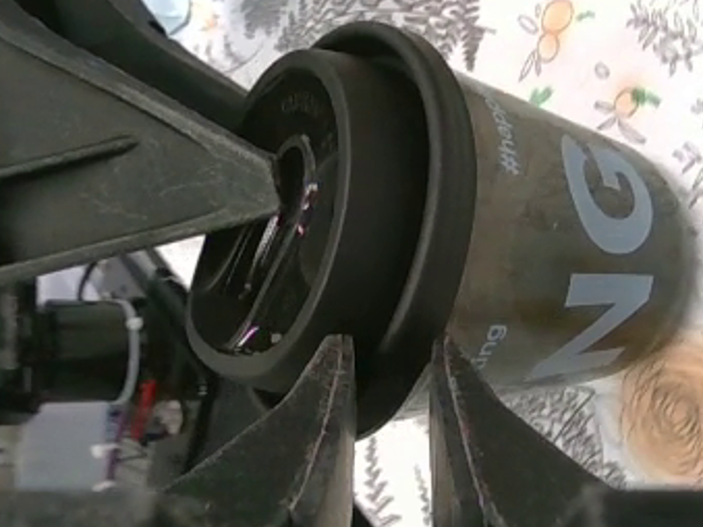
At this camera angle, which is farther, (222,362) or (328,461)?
(222,362)

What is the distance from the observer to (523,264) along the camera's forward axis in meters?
0.160

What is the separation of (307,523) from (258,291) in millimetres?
109

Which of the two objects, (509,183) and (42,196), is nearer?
(509,183)

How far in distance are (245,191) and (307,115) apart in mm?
22

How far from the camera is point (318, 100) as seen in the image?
0.548ft

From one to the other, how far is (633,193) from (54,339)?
1.228 ft

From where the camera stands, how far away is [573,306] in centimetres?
17.3

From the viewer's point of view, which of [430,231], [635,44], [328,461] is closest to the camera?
[328,461]

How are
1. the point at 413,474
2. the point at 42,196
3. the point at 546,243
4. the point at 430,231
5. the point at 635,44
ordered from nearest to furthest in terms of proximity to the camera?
the point at 430,231 < the point at 546,243 < the point at 42,196 < the point at 635,44 < the point at 413,474

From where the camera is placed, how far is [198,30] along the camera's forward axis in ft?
1.653

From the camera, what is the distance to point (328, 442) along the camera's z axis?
9.5cm

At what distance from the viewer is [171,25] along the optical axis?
0.528m

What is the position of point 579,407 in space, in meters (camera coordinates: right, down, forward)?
(0.067, 0.042, 0.236)

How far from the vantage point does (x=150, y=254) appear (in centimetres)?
55.0

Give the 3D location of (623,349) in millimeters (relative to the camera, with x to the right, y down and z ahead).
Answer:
(67, 21, 198)

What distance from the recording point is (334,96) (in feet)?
0.503

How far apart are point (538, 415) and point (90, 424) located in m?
0.449

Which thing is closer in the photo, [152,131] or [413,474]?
[152,131]

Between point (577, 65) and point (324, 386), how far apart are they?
169 millimetres

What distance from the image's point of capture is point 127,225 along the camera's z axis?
0.186 meters

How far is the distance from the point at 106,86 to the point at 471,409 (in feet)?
0.388

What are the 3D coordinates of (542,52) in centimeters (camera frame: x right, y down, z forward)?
(6.2, -6.8, 25.8)
